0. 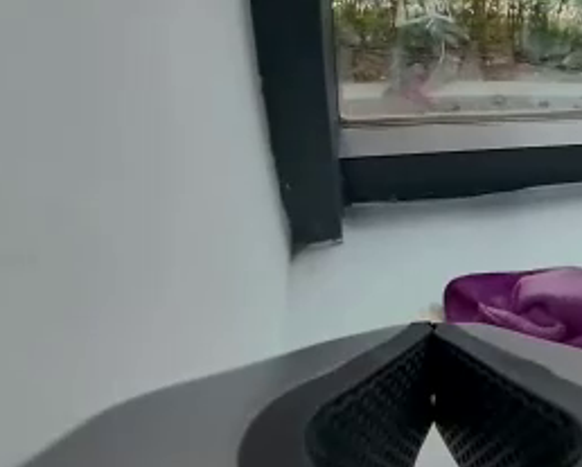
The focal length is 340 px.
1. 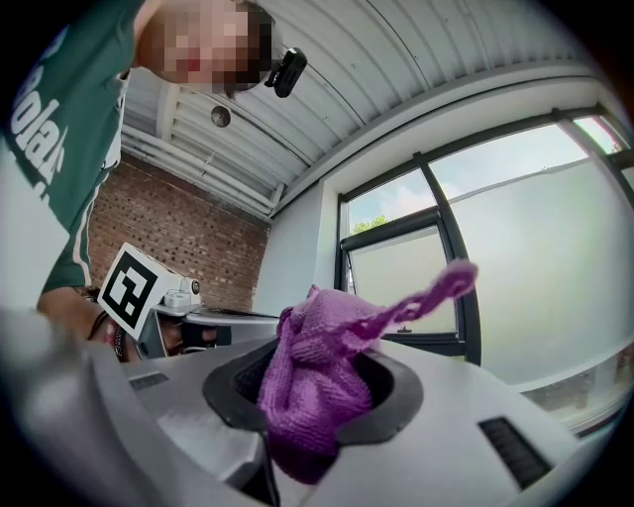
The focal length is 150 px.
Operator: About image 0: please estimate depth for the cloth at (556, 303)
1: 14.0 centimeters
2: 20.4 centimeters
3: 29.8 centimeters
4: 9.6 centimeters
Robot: 1
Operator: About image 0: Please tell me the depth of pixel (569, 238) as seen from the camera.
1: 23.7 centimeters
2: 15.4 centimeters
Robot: 1
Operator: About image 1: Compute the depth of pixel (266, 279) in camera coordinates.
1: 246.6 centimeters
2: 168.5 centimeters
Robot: 2
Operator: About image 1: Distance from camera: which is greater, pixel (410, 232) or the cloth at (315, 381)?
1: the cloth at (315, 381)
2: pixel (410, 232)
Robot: 2
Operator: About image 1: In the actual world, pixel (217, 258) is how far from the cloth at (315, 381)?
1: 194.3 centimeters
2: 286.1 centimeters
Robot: 1
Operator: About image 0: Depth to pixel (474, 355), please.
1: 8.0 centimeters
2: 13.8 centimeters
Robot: 1
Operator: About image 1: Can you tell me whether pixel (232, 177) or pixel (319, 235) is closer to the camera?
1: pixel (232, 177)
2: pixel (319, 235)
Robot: 2
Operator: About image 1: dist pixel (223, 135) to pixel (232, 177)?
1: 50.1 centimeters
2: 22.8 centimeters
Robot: 1
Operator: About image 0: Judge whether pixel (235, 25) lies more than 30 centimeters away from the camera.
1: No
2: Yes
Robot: 1
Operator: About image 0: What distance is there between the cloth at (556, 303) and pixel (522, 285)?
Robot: 2.3 centimeters.
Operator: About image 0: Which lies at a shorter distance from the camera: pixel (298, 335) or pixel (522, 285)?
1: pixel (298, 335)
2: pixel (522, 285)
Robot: 2
